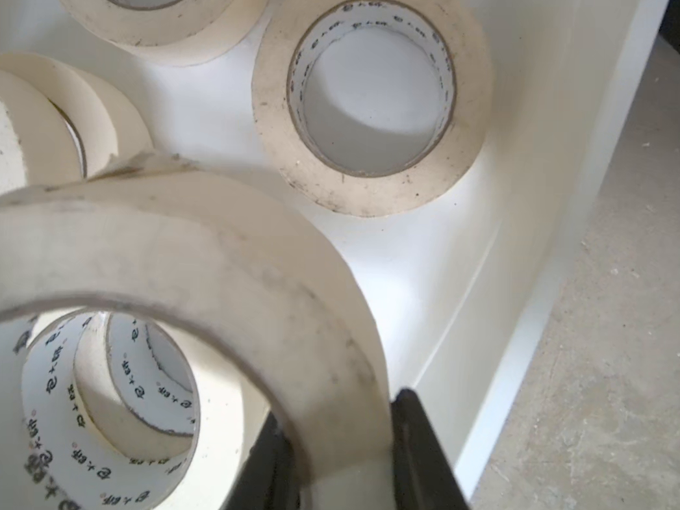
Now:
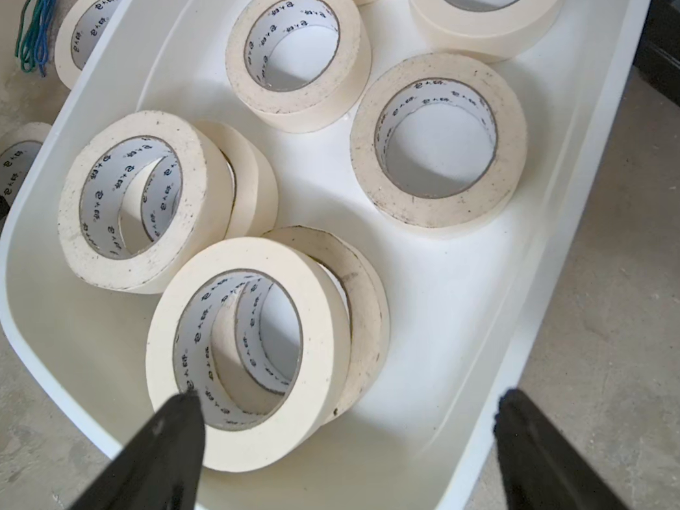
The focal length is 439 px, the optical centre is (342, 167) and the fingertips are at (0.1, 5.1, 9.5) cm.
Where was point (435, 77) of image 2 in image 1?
out of view
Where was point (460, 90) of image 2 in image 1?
[405, 16]
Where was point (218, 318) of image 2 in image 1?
[81, 346]
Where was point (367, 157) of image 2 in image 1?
[277, 118]
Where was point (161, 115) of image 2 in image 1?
out of view
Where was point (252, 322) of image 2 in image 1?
[136, 333]
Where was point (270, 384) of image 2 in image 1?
[165, 420]
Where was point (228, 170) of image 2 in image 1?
[70, 134]
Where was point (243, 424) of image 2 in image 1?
[128, 501]
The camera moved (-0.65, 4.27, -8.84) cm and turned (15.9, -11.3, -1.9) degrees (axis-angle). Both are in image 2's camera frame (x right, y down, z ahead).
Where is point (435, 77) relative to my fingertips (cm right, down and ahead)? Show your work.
Same point in image 1: out of view, so can't triangulate
Depth ≈ 30.4 cm
Right of the camera ≈ 6.5 cm
Down from the camera ≈ -5.8 cm
From the fingertips = (right, down, depth) − fingertips = (6.5, -5.8, 30.4) − (0.1, 5.1, 9.5) = (6.4, -10.9, 20.9) cm
Would the fingertips close on that exact spot? no
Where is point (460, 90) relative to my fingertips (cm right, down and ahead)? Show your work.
Same point in image 1: (405, 16)
Lens distortion: small
Without the rotation = (405, 16) rotated by (-15.9, 11.3, 1.9) degrees = (495, 143)
Shift in y = 143 − 90 = 53 px
Pixels from centre = 143 − 167 = -24 px
Depth = (focal length × move down − pixels from centre × move ahead) / shift = (439 × 4.27 − (-24) × (-8.84)) / 53 = (1874.53 − 212.16) / 53 = 1662.37 / 53 = 31.4 cm
Right of the camera ≈ 8.4 cm
Down from the camera ≈ -5.1 cm
From the fingertips = (right, down, depth) − fingertips = (8.4, -5.1, 31.4) − (0.1, 5.1, 9.5) = (8.3, -10.2, 21.9) cm
Would the fingertips close on that exact spot? no
